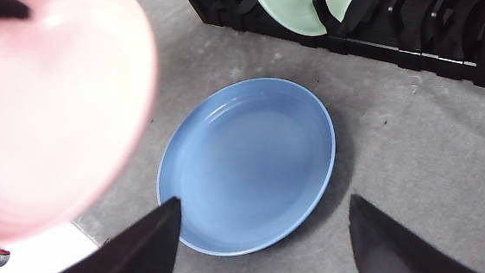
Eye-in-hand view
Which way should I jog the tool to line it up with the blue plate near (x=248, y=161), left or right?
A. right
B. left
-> B.
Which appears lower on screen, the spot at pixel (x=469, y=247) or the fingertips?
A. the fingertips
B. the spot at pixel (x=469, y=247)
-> B.
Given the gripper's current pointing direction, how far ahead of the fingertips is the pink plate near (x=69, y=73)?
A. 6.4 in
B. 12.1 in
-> A.
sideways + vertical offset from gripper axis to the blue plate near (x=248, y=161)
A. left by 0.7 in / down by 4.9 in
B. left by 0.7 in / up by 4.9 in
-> A.
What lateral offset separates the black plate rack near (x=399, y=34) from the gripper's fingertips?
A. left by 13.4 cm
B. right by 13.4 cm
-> B.
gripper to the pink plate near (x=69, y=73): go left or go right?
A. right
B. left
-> B.
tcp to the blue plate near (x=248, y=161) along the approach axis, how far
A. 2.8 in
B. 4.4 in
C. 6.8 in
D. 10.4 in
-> D.
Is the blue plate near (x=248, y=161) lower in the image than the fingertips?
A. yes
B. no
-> B.
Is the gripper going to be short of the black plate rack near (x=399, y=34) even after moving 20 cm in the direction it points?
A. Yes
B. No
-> A.
